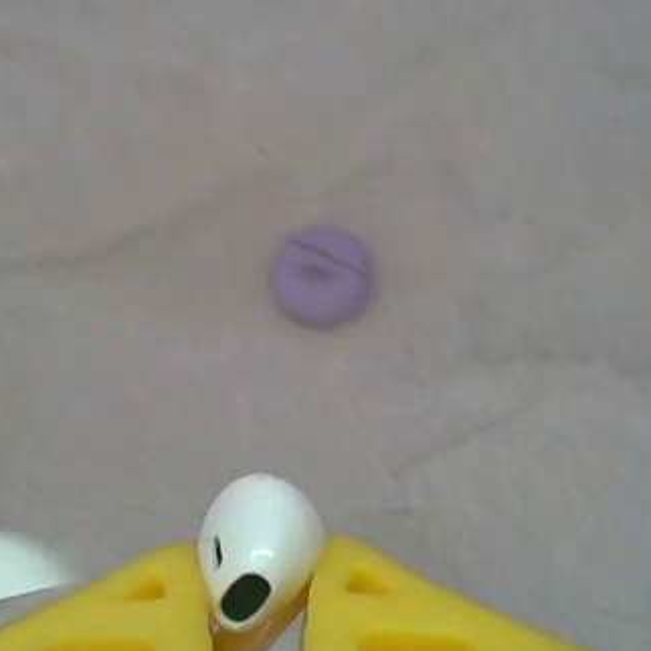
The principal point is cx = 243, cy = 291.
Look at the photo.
Give me the signed offset of the purple round disc from the camera along each of the axes x right, y down, z forward, in inches.
(1.5, -0.3, 15.1)

